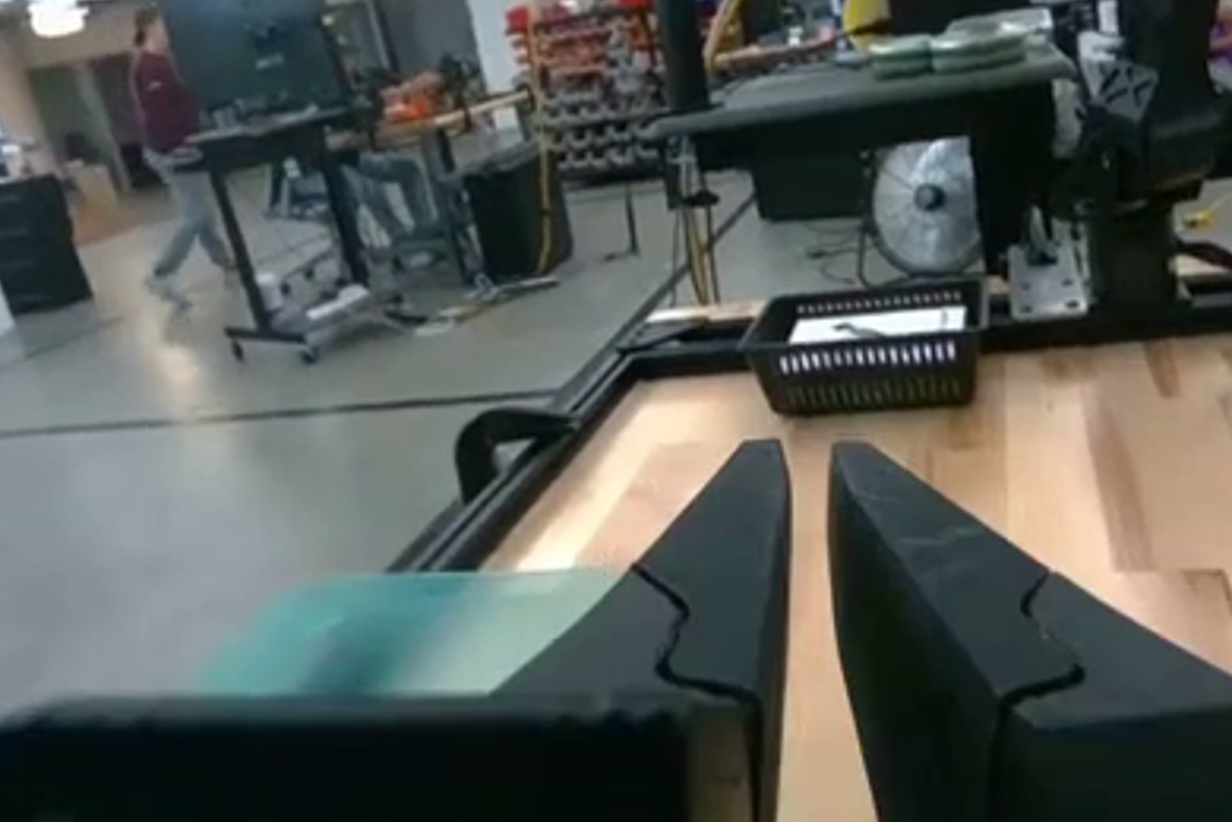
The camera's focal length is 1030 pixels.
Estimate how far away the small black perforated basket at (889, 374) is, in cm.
62.5
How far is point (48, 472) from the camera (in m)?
3.296
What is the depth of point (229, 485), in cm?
296.5
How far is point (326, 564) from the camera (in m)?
2.402
